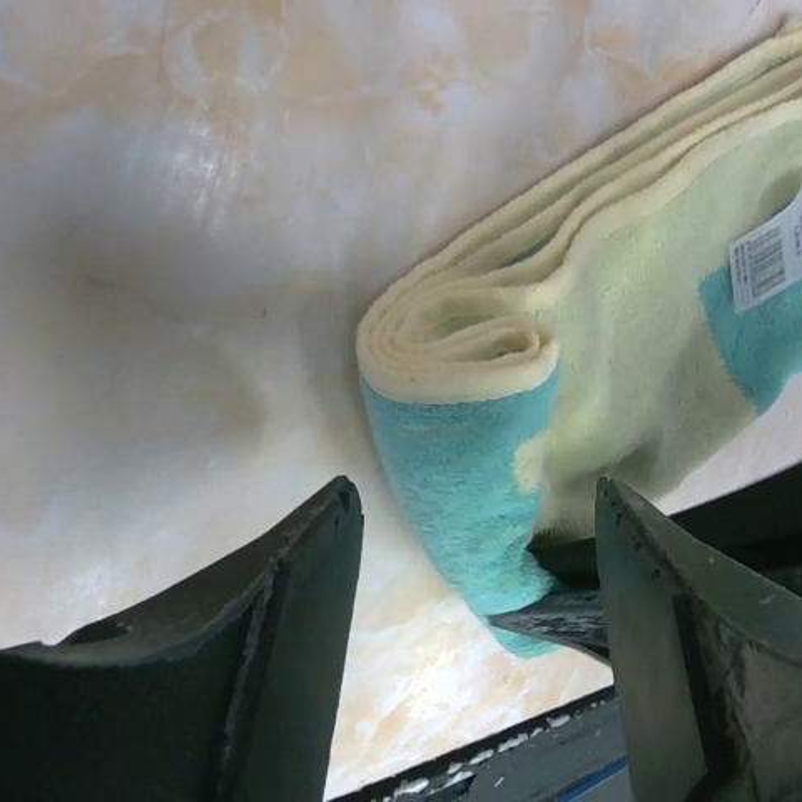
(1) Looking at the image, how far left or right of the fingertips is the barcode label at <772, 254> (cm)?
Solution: 10.2 right
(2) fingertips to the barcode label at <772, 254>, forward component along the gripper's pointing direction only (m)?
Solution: 0.117
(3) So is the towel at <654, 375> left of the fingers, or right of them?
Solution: right
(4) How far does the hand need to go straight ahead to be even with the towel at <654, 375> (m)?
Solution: 0.075
